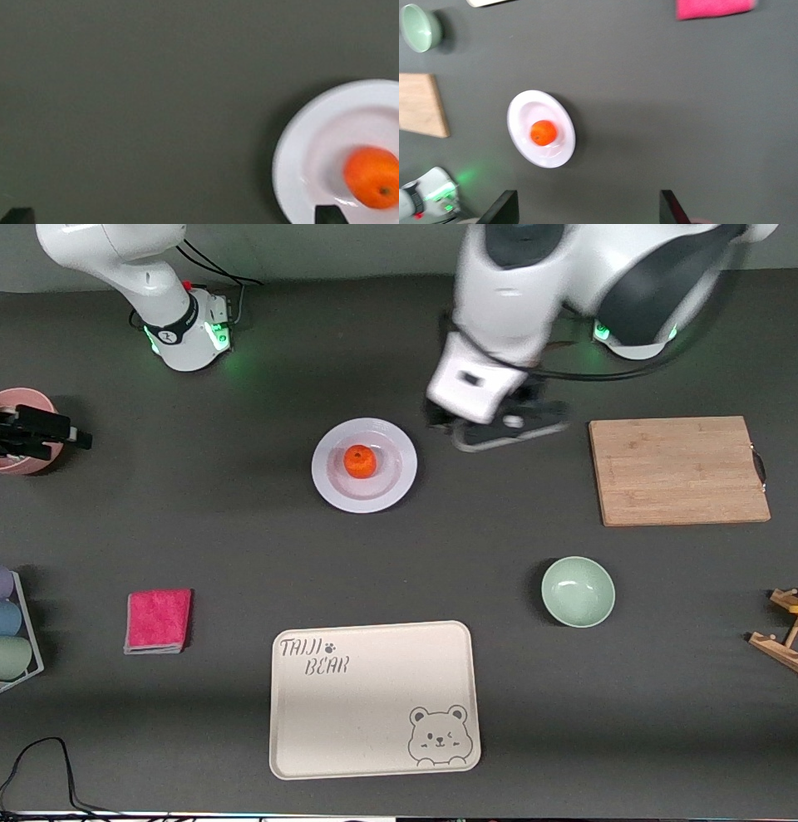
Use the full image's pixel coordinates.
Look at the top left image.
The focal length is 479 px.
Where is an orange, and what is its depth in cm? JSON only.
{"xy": [376, 176], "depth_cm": 52.5}
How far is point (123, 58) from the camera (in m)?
0.552
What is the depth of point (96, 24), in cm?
54.2
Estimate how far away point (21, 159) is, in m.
0.584
